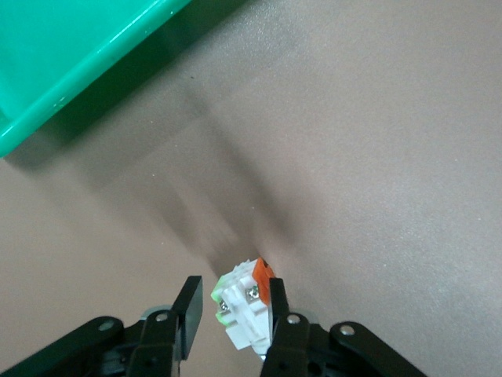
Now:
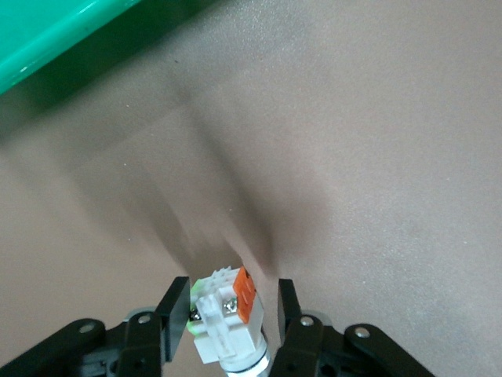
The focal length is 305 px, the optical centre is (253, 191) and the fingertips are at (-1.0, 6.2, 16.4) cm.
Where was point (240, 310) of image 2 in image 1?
[262, 295]
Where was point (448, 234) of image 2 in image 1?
[461, 212]
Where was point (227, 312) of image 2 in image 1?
[250, 299]
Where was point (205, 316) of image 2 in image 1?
[231, 306]
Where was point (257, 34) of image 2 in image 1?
[263, 44]
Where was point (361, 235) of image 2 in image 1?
[377, 220]
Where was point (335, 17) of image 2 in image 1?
[333, 21]
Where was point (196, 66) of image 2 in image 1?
[210, 79]
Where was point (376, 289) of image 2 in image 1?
[397, 270]
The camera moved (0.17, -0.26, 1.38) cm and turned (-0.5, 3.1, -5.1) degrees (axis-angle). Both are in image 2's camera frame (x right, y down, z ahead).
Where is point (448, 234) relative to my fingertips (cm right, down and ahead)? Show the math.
In image 1: (461, 212)
Lens distortion: small
With the camera's turn undone = (461, 212) rotated by (0.5, -3.1, 5.1) degrees = (435, 226)
Disparity in x = 435 - 448 = -13 px
Pixels from centre = 435 - 253 = 182 px
Depth = (focal length * move right - pixels from centre * move ahead) / disparity = (305 * 0.17 - 182 * 1.38) / (-13) = (51.85 - 251.16) / (-13) = -199.31 / (-13) = 15.3 cm
Right of the camera = (x - centre x) * depth / focal length = (448 - 253) * 15.3 / 305 = 9.8 cm
Down from the camera = (y - centre y) * depth / focal length = (234 - 191) * 15.3 / 305 = 2.2 cm
Offset = (right, down, depth) - fingertips = (9.8, 2.2, 15.3) - (-1.0, 6.2, 16.4) = (10.8, -4.0, -1.1) cm
Between the fingers? no
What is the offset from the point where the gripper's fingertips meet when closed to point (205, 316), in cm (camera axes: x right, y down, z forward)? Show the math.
In image 1: (231, 306)
Lens distortion: small
With the camera's turn undone = (231, 306) rotated by (0.5, -3.1, 5.1) degrees = (204, 301)
Disparity in y = 301 - 316 = -15 px
Pixels from centre = 301 - 191 = 110 px
Depth = (focal length * move down - pixels from centre * move ahead) / disparity = (305 * (-0.26) - 110 * 1.38) / (-15) = (-79.3 - 151.8) / (-15) = -231.1 / (-15) = 15.4 cm
Right of the camera = (x - centre x) * depth / focal length = (205 - 253) * 15.4 / 305 = -2.4 cm
Down from the camera = (y - centre y) * depth / focal length = (316 - 191) * 15.4 / 305 = 6.3 cm
Offset = (right, down, depth) - fingertips = (-2.4, 6.3, 15.4) - (-1.0, 6.2, 16.4) = (-1.4, 0.1, -1.0) cm
Between the fingers? yes
